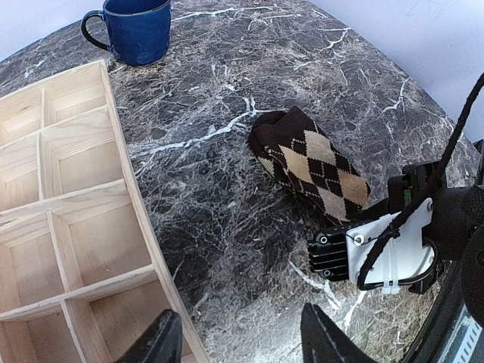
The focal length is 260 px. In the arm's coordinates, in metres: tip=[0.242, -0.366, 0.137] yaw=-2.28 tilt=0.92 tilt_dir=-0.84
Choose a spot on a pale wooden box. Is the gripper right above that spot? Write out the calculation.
Pale wooden box: at (91, 242)
Spot straight below the gripper: (213, 314)
Offset right in the picture ≈ -0.114 m
Offset up in the picture ≈ 0.055 m
Picture right, in the arm's axes = (cos(yaw), sin(yaw)) = (cos(-2.28), sin(-2.28)) = (-0.651, -0.759)
Picture up, in the arm's axes = (-sin(yaw), cos(yaw)) = (0.759, -0.651)
Move = offset right × picture right + offset up × picture up = -0.114 × (-0.651, -0.759) + 0.055 × (0.759, -0.651) = (0.116, 0.051) m
New position = tip + move = (0.242, -0.366) + (0.116, 0.051) = (0.358, -0.315) m
Distance to move = √(0.116² + 0.051²) = 0.127 m
Lined up (within 0.02 m)? 0.127 ≥ 0.02, so no
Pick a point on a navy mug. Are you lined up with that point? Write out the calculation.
Navy mug: at (136, 30)
Spot straight below the gripper: (213, 314)
Offset right in the picture ≈ -0.111 m
Offset up in the picture ≈ 0.286 m
Picture right, in the arm's axes = (cos(yaw), sin(yaw)) = (cos(-2.28), sin(-2.28)) = (-0.651, -0.759)
Picture up, in the arm's axes = (-sin(yaw), cos(yaw)) = (0.759, -0.651)
Move = offset right × picture right + offset up × picture up = -0.111 × (-0.651, -0.759) + 0.286 × (0.759, -0.651) = (0.289, -0.102) m
New position = tip + move = (0.242, -0.366) + (0.289, -0.102) = (0.531, -0.468) m
Distance to move = √(0.289² + (-0.102)²) = 0.306 m
Lined up (within 0.02 m)? 0.306 ≥ 0.02, so no
